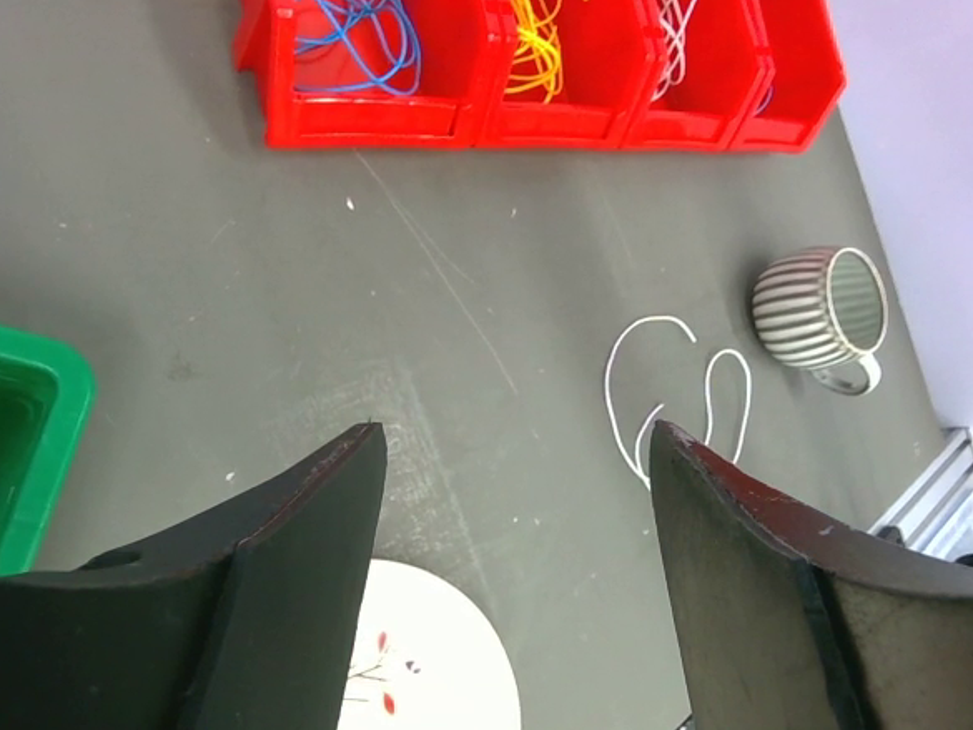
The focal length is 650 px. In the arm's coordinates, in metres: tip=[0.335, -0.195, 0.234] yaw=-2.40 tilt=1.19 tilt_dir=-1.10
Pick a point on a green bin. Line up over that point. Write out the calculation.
Green bin: at (29, 383)
Going straight down, the gripper lands at: (281, 475)
Offset right in the picture ≈ -0.105 m
Offset up in the picture ≈ 0.029 m
Picture right, in the arm's axes = (cos(yaw), sin(yaw)) = (cos(-2.40), sin(-2.40)) = (-0.737, -0.675)
Picture up, in the arm's axes = (-sin(yaw), cos(yaw)) = (0.675, -0.737)
Move = offset right * picture right + offset up * picture up = -0.105 * (-0.737, -0.675) + 0.029 * (0.675, -0.737) = (0.097, 0.050) m
Target = tip + move = (0.335, -0.195) + (0.097, 0.050) = (0.432, -0.145) m
Length of the move = sqrt(0.097^2 + 0.050^2) = 0.109 m
Lined up before the move (within 0.02 m)? 0.109 >= 0.02, so no
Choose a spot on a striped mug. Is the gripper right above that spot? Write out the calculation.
Striped mug: at (820, 305)
Going straight down, the gripper lands at: (281, 475)
Offset right in the picture ≈ 0.373 m
Offset up in the picture ≈ 0.135 m
Picture right, in the arm's axes = (cos(yaw), sin(yaw)) = (cos(-2.40), sin(-2.40)) = (-0.737, -0.675)
Picture up, in the arm's axes = (-sin(yaw), cos(yaw)) = (0.675, -0.737)
Move = offset right * picture right + offset up * picture up = 0.373 * (-0.737, -0.675) + 0.135 * (0.675, -0.737) = (-0.184, -0.351) m
Target = tip + move = (0.335, -0.195) + (-0.184, -0.351) = (0.151, -0.546) m
Length of the move = sqrt((-0.184)^2 + (-0.351)^2) = 0.396 m
Lined up (within 0.02 m)? 0.396 >= 0.02, so no
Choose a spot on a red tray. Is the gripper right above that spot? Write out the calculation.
Red tray: at (451, 5)
Going straight down, the gripper lands at: (281, 475)
Offset right in the picture ≈ 0.053 m
Offset up in the picture ≈ 0.251 m
Picture right, in the arm's axes = (cos(yaw), sin(yaw)) = (cos(-2.40), sin(-2.40)) = (-0.737, -0.675)
Picture up, in the arm's axes = (-sin(yaw), cos(yaw)) = (0.675, -0.737)
Move = offset right * picture right + offset up * picture up = 0.053 * (-0.737, -0.675) + 0.251 * (0.675, -0.737) = (0.130, -0.221) m
Target = tip + move = (0.335, -0.195) + (0.130, -0.221) = (0.465, -0.416) m
Length of the move = sqrt(0.130^2 + (-0.221)^2) = 0.256 m
Lined up (within 0.02 m)? 0.256 >= 0.02, so no
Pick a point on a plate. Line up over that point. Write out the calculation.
Plate: at (431, 687)
Going straight down, the gripper lands at: (281, 475)
Offset right in the picture ≈ 0.087 m
Offset up in the picture ≈ -0.109 m
Picture right, in the arm's axes = (cos(yaw), sin(yaw)) = (cos(-2.40), sin(-2.40)) = (-0.737, -0.675)
Picture up, in the arm's axes = (-sin(yaw), cos(yaw)) = (0.675, -0.737)
Move = offset right * picture right + offset up * picture up = 0.087 * (-0.737, -0.675) + (-0.109) * (0.675, -0.737) = (-0.138, 0.022) m
Target = tip + move = (0.335, -0.195) + (-0.138, 0.022) = (0.197, -0.173) m
Length of the move = sqrt((-0.138)^2 + 0.022^2) = 0.140 m
Lined up before the move (within 0.02 m)? 0.140 >= 0.02, so no
